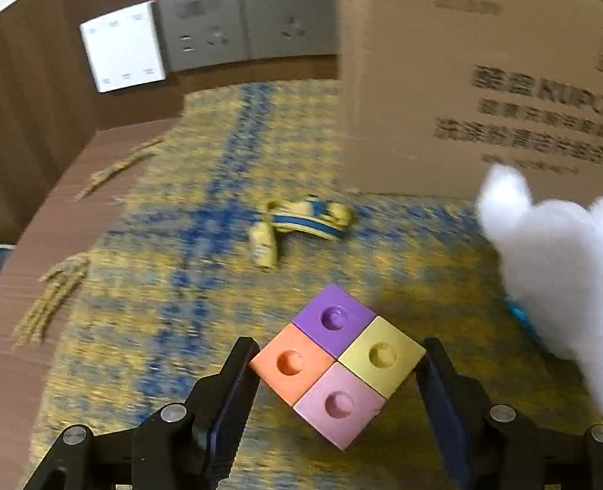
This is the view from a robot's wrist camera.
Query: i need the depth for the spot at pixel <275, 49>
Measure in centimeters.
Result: about 29.9 centimeters
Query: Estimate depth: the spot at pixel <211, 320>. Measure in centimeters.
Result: about 17.3 centimeters
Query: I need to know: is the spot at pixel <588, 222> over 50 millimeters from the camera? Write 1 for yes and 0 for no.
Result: 1
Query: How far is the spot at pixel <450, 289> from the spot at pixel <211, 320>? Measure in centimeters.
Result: about 12.2 centimeters
